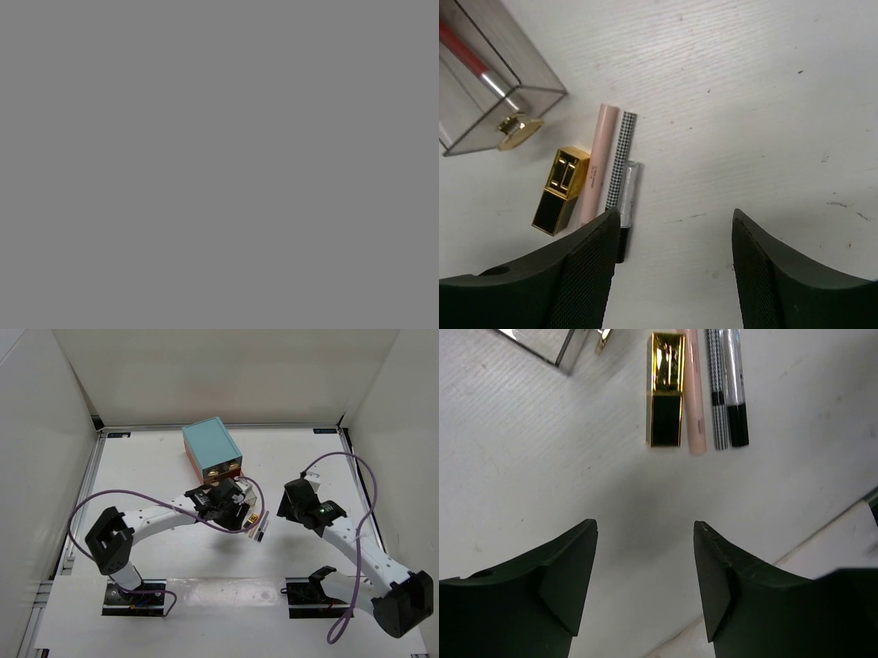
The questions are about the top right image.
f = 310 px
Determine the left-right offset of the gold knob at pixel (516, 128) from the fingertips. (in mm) Left: 121 mm.
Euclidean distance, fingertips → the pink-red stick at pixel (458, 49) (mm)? 244 mm.
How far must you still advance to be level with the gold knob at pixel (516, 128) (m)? 0.092 m.
